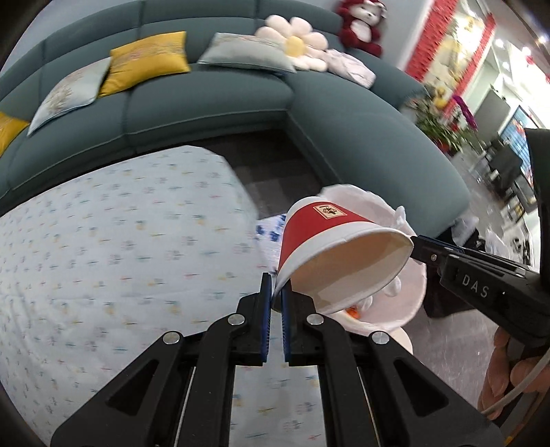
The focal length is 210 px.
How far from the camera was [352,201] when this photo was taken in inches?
14.77

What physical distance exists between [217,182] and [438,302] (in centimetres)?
102.9

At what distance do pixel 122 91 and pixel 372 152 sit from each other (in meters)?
1.040

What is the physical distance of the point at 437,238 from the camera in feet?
2.514

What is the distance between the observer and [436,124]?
1266mm

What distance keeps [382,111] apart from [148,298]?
3.671 feet

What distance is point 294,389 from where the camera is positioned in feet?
0.653

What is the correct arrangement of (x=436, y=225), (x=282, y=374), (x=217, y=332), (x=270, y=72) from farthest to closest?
(x=270, y=72), (x=436, y=225), (x=282, y=374), (x=217, y=332)

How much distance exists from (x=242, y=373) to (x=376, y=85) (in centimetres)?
159.2

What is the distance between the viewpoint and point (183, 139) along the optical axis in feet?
2.506

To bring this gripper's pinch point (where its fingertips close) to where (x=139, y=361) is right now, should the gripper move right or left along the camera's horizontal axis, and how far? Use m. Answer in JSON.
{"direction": "left", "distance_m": 0.046}

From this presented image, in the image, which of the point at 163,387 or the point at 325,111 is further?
the point at 325,111

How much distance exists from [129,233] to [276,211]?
0.685 meters

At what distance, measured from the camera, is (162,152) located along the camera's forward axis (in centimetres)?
37.4

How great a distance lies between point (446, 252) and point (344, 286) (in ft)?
0.241

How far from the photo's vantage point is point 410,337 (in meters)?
0.691

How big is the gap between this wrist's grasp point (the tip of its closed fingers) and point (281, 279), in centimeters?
2.7

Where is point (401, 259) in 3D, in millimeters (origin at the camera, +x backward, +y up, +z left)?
(-129, -26, -89)

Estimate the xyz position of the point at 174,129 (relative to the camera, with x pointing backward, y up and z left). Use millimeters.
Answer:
(-677, 355, 384)

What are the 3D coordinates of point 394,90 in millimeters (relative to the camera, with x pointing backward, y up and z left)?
(-1027, 876, -779)

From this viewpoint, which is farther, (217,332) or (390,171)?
(390,171)

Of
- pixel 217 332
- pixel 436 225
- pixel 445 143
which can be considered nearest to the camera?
pixel 217 332

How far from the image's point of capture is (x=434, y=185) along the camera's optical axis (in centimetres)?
60.3

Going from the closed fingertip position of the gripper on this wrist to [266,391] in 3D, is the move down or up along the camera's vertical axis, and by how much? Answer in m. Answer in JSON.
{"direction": "down", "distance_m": 0.164}

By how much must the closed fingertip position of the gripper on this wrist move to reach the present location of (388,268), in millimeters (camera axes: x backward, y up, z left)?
(-1, 3, -79)

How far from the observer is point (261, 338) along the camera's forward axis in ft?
0.232

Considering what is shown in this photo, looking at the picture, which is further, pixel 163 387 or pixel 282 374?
pixel 282 374
